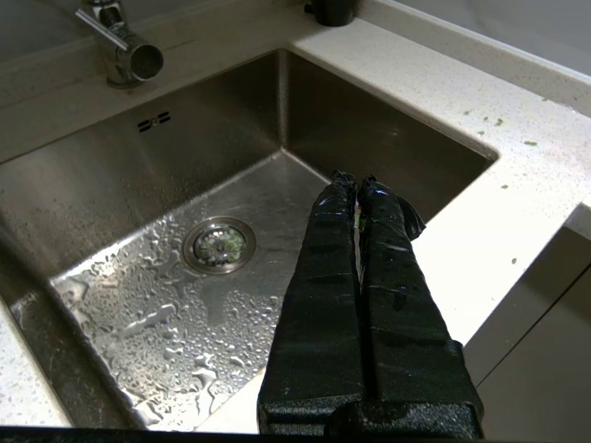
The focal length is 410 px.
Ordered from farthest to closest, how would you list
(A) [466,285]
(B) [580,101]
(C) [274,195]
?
(C) [274,195]
(B) [580,101]
(A) [466,285]

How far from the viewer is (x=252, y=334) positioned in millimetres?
560

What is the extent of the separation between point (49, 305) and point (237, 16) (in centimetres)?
51.9

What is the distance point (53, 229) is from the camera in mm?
576

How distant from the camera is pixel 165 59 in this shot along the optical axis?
62.6 centimetres

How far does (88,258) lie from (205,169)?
0.744ft

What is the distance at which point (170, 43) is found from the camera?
0.64 metres

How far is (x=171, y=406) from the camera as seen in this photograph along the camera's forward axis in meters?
0.50

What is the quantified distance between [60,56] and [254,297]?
1.353ft

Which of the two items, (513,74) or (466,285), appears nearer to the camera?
(466,285)

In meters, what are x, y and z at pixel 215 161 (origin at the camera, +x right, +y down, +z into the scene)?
(-0.130, -0.100, 0.700)

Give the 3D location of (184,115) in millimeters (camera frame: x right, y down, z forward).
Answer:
(-157, -153, 605)

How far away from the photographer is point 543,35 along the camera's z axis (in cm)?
53.2

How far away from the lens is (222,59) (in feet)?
2.05

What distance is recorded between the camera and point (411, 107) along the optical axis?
53.8 cm

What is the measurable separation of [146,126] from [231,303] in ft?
0.91

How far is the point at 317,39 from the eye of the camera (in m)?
0.65

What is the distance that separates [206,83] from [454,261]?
1.403 feet

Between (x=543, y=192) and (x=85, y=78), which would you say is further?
(x=85, y=78)

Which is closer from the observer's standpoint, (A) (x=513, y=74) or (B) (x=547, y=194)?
(B) (x=547, y=194)

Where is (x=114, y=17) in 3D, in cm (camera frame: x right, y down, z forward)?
(-22.0, -25.0, 51.5)

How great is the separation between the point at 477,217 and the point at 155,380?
0.43 meters

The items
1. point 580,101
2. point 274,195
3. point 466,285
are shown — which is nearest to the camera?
point 466,285
